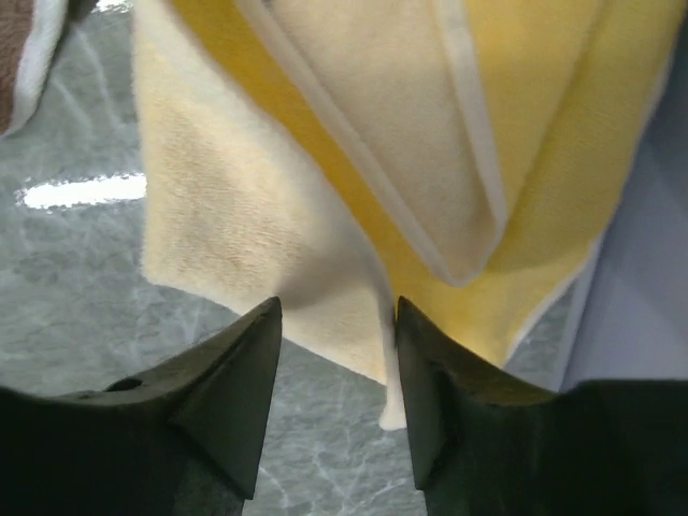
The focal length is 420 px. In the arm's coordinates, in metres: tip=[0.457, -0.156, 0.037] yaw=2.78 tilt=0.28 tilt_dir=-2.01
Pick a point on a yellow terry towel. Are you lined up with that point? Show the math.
Yellow terry towel: pixel (352, 155)
Going straight down, the gripper lands at: (337, 292)
Error right in the image ≈ 0.006 m
Error up in the image ≈ 0.049 m
Image right, in the arm's axes = (cos(yaw), sin(yaw)) = (cos(2.78), sin(2.78)) = (-0.935, 0.354)
Image up, in the arm's axes = (-sin(yaw), cos(yaw)) = (-0.354, -0.935)
Move = error right × image right + error up × image up = 0.006 × (-0.935, 0.354) + 0.049 × (-0.354, -0.935) = (-0.023, -0.044) m
Goal = tip + move = (0.457, -0.156) + (-0.023, -0.044) = (0.434, -0.200) m
Distance to move = √((-0.023)² + (-0.044)²) = 0.050 m
Lined up (within 0.02 m)? 0.050 ≥ 0.02, so no
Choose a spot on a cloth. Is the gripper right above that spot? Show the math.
Cloth: pixel (32, 24)
Going straight down, the gripper lands at: (337, 292)
Error right in the image ≈ -0.079 m
Error up in the image ≈ 0.088 m
Image right, in the arm's axes = (cos(yaw), sin(yaw)) = (cos(2.78), sin(2.78)) = (-0.935, 0.354)
Image up, in the arm's axes = (-sin(yaw), cos(yaw)) = (-0.354, -0.935)
Move = error right × image right + error up × image up = -0.079 × (-0.935, 0.354) + 0.088 × (-0.354, -0.935) = (0.043, -0.110) m
Goal = tip + move = (0.457, -0.156) + (0.043, -0.110) = (0.500, -0.266) m
Distance to move = √(0.043² + (-0.110)²) = 0.118 m
Lined up (within 0.02 m)? 0.118 ≥ 0.02, so no
